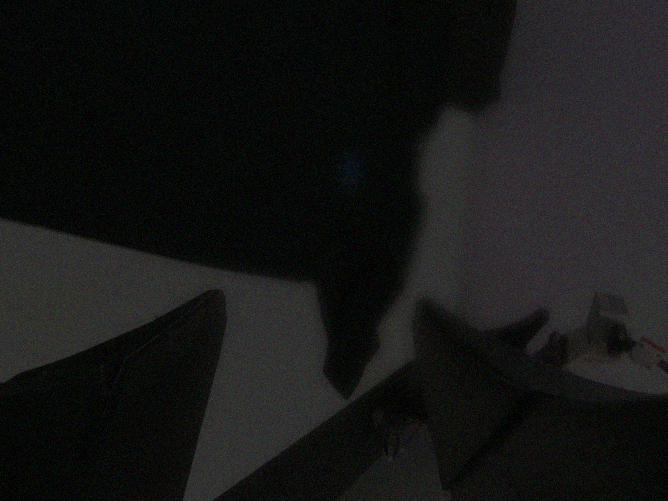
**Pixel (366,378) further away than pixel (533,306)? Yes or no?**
no

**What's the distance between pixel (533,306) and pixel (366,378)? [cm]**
approximately 43.5 centimetres

